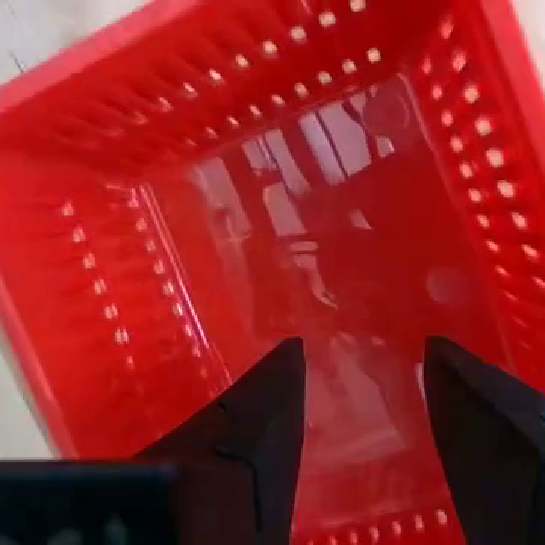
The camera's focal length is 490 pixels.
- Is the red basket at pixel x=283, y=197 within a radius of 2.1 inches around the gripper fingertips?
- No
